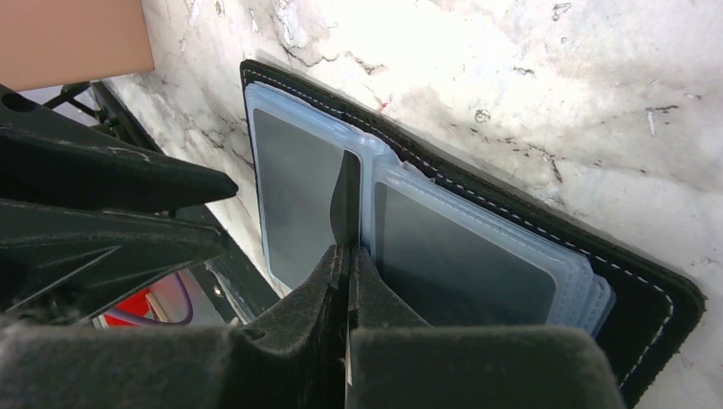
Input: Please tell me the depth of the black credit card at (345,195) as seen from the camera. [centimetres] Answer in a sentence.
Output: Relative to the camera, the black credit card at (345,195) sits at a depth of 13.2 centimetres.
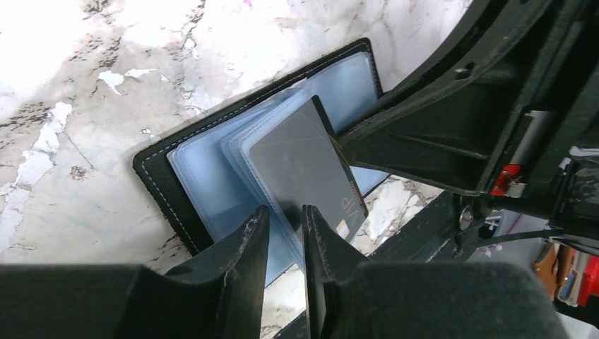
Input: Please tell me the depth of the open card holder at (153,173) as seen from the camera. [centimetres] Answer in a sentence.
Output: Relative to the camera, the open card holder at (153,173) sits at a depth of 12.7 centimetres.
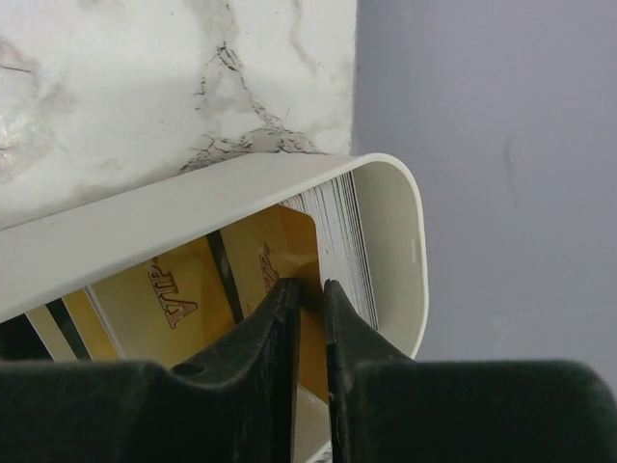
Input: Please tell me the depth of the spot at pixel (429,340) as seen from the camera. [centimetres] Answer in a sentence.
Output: Relative to the camera, the spot at pixel (429,340) sits at a depth of 27.0 centimetres.
